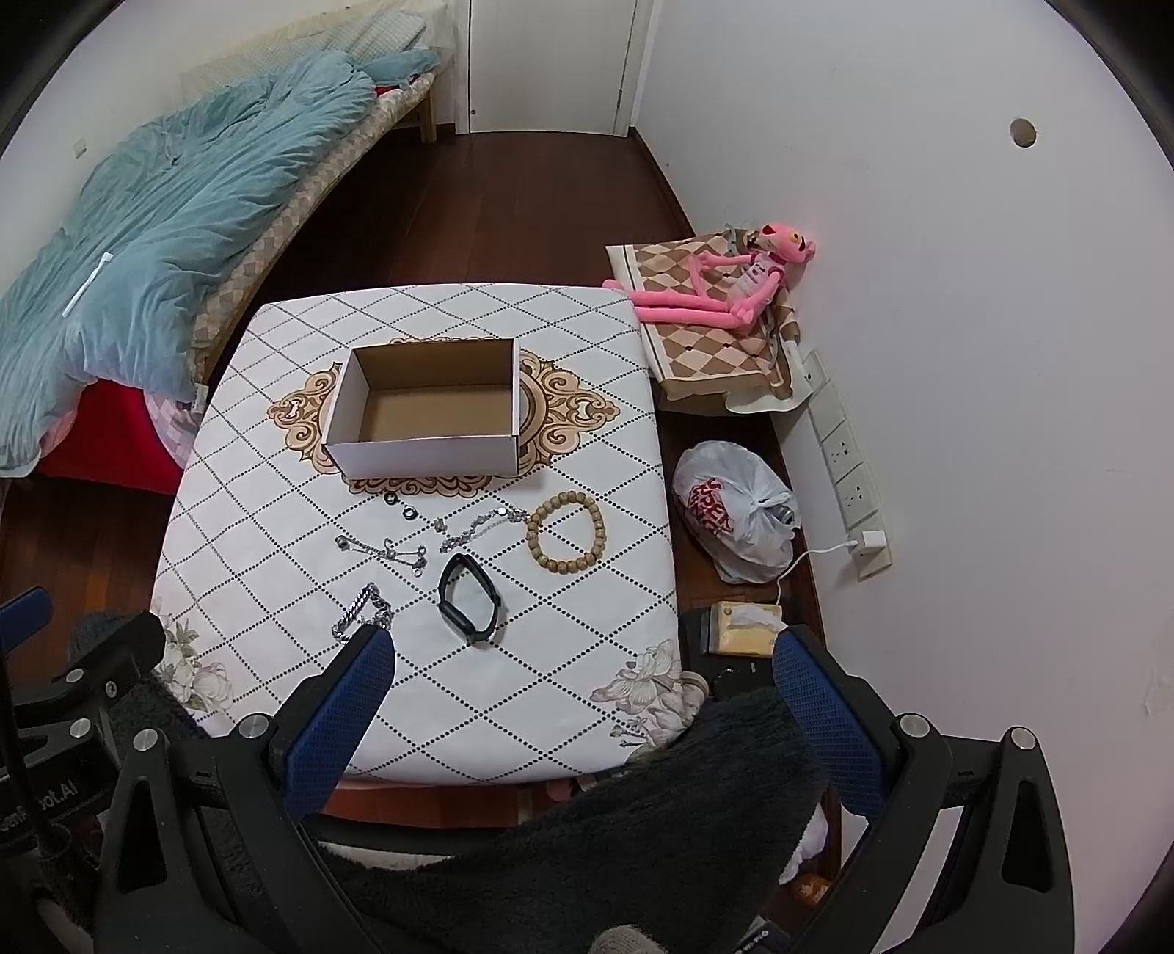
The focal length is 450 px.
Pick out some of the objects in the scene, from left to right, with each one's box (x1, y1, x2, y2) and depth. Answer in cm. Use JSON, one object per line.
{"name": "white cardboard box", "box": [322, 339, 521, 480], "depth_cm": 46.3}
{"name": "silver chain bracelet", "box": [331, 583, 392, 641], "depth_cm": 37.0}
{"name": "silver chain bracelet", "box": [335, 534, 427, 577], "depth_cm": 39.0}
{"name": "black fitness band", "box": [439, 553, 502, 645], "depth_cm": 39.2}
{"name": "silver chain bracelet", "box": [440, 506, 529, 553], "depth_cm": 41.3}
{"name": "pink panther plush toy", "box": [604, 224, 816, 331], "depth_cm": 73.5}
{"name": "white plastic bag", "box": [673, 441, 799, 583], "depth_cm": 74.6}
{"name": "white power outlet", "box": [802, 349, 829, 394], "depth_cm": 77.7}
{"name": "white power outlet", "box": [808, 382, 846, 442], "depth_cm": 75.4}
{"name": "white power outlet", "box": [822, 420, 864, 484], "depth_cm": 71.5}
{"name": "white power outlet", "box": [835, 463, 879, 530], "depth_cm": 67.7}
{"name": "white power outlet", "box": [851, 512, 892, 580], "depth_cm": 65.0}
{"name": "white charger plug", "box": [851, 530, 887, 554], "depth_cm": 59.2}

